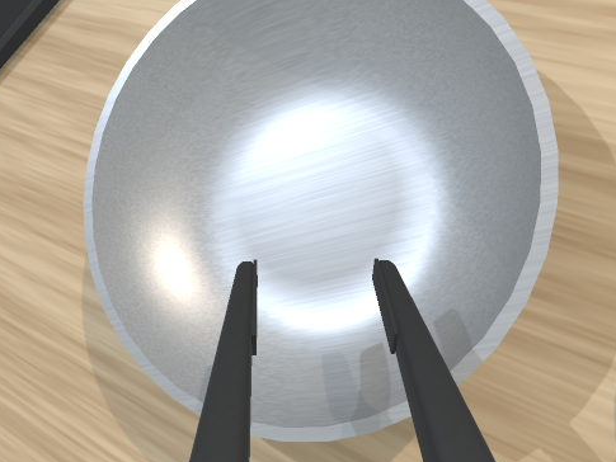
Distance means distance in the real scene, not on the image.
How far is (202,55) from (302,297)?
0.240 feet

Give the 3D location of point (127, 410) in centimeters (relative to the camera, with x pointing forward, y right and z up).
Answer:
(17.2, -5.6, -5.6)

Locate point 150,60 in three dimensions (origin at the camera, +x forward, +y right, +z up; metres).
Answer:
(0.151, -0.043, 0.047)

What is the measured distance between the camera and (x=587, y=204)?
134 mm

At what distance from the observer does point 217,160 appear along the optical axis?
164 millimetres

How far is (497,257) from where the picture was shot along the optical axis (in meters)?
0.124

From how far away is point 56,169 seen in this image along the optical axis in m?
0.192

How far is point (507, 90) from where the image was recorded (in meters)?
0.122

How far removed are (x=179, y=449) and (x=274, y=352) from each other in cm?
4.7

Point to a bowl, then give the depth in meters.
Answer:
(319, 179), 0.153 meters

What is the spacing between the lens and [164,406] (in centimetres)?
16.7

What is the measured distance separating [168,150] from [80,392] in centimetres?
8.4

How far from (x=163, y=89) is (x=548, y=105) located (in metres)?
0.100

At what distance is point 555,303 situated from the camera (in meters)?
0.134

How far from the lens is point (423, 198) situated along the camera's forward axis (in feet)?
0.470
